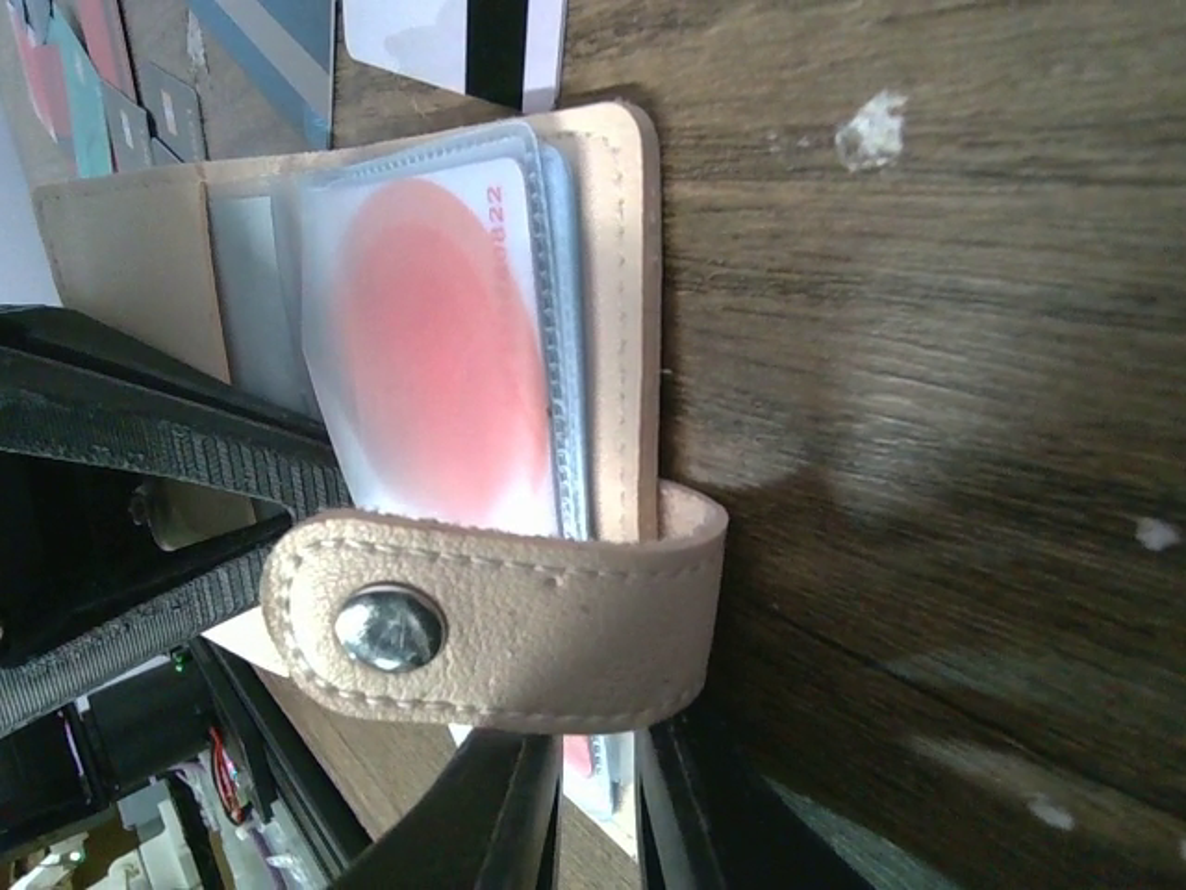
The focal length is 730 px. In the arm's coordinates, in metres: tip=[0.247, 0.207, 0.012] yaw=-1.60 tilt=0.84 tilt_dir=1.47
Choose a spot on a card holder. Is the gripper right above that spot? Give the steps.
Card holder: at (575, 638)
Spot straight below the gripper: (644, 679)
Gap right in the picture ≈ 0.011 m (measured parallel to the ground, though from here the point appears left of the landing spot)
Gap up in the picture ≈ 0.024 m
Picture right, in the arm's axes = (cos(yaw), sin(yaw)) = (cos(-1.60), sin(-1.60)) = (-0.029, -1.000)
Picture up, in the arm's axes = (-sin(yaw), cos(yaw)) = (1.000, -0.029)
Move = gap right × picture right + gap up × picture up = 0.011 × (-0.029, -1.000) + 0.024 × (1.000, -0.029) = (0.024, -0.012) m
Target = tip + move = (0.247, 0.207) + (0.024, -0.012) = (0.271, 0.195) m
Length of the move = √(0.024² + (-0.012)²) = 0.027 m
Lined up (within 0.02 m)? 0.027 ≥ 0.02, so no
